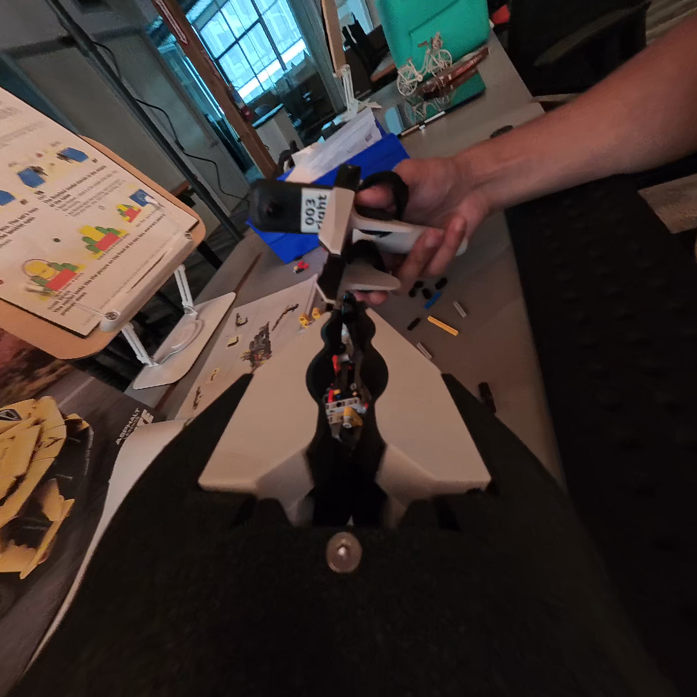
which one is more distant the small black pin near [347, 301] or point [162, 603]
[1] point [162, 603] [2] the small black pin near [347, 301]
2

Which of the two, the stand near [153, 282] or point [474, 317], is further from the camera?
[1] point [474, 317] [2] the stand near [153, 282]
2

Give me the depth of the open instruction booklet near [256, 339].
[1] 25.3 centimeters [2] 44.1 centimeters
2

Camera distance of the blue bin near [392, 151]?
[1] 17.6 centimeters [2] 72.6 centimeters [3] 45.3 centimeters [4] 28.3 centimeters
3

